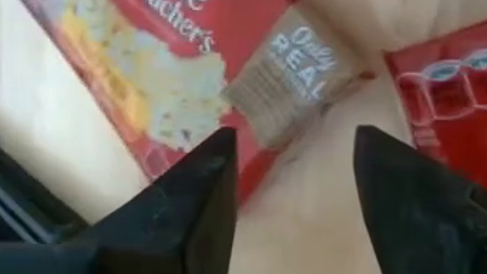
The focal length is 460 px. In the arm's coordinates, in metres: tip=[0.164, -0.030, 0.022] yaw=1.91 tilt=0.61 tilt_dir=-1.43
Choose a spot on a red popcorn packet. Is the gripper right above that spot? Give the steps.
Red popcorn packet: at (200, 53)
Where the gripper would land: (363, 110)
Offset right in the picture: about -0.050 m
Offset up in the picture: about 0.015 m
Picture right, in the arm's axes = (cos(yaw), sin(yaw)) = (cos(1.91), sin(1.91)) = (-0.333, 0.943)
Picture up, in the arm's axes = (-sin(yaw), cos(yaw)) = (-0.943, -0.333)
Move = offset right * picture right + offset up * picture up = -0.050 * (-0.333, 0.943) + 0.015 * (-0.943, -0.333) = (0.003, -0.052) m
Target = tip + move = (0.164, -0.030) + (0.003, -0.052) = (0.167, -0.082) m
Distance to move = sqrt(0.003^2 + (-0.052)^2) = 0.052 m
Lined up (within 0.02 m)? 0.052 >= 0.02, so no
